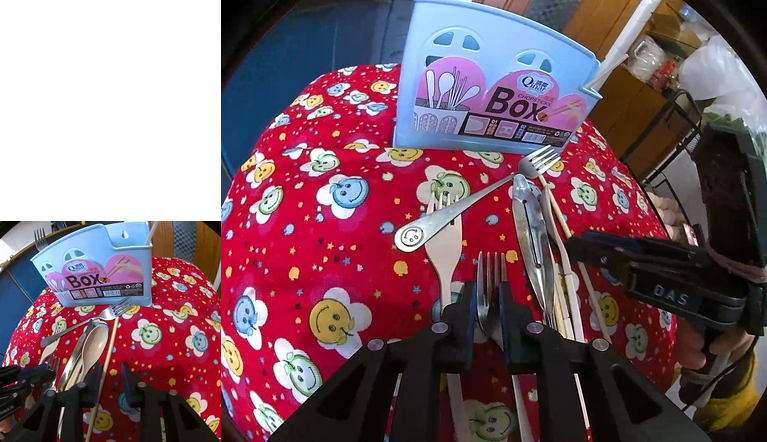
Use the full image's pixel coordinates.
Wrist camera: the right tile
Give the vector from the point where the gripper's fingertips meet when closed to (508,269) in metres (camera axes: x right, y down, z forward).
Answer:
(0.012, -0.010, 0.008)

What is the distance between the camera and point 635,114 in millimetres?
690

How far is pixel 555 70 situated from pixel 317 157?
21.1 cm

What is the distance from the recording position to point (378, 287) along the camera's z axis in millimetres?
105

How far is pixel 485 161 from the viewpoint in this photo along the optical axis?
0.171 metres

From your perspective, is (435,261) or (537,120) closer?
(435,261)

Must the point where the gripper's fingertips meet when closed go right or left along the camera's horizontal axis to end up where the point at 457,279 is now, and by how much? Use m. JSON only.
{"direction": "left", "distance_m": 0.019}

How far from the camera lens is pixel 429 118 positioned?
0.144 m

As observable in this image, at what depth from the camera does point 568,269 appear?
14.7 centimetres

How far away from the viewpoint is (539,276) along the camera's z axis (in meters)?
0.139

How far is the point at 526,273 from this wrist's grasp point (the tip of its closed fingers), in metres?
0.029

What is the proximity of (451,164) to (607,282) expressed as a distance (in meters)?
0.164

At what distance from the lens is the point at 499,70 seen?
118mm

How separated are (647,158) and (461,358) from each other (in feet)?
2.970

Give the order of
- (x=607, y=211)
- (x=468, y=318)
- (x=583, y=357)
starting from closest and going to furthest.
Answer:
(x=583, y=357) → (x=468, y=318) → (x=607, y=211)

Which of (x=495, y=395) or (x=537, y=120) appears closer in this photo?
(x=495, y=395)

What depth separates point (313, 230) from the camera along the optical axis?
10.0 cm

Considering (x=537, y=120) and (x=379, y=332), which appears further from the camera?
(x=537, y=120)

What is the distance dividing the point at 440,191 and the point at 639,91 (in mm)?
1107

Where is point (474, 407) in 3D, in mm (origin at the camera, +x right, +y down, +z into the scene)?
(-8, 95, 86)

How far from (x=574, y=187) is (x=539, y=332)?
17.3cm

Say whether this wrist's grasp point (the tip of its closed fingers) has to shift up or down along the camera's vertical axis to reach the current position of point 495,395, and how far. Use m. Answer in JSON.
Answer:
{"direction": "down", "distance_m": 0.057}

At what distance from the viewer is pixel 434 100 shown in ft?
0.430

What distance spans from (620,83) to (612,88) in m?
0.068

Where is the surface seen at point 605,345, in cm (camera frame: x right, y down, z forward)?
(4.3, 4.2, 6.1)

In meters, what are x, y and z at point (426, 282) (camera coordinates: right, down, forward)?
(-0.037, 0.029, 0.117)

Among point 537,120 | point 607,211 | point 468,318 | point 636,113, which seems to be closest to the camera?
point 468,318
